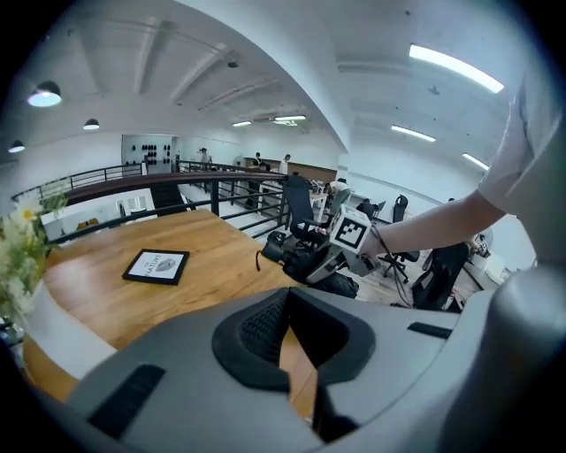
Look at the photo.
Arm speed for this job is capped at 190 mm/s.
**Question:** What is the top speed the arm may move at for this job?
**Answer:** 190 mm/s

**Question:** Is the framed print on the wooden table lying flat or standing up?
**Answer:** The framed print is lying flat on the table.

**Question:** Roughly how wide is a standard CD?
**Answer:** About 12 cm

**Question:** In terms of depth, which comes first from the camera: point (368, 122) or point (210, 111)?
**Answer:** point (368, 122)

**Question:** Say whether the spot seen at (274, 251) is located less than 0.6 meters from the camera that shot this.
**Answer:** yes

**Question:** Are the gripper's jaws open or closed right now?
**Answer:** They look open.

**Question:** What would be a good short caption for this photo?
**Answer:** Gripper's view of a wooden table in a bright loft office

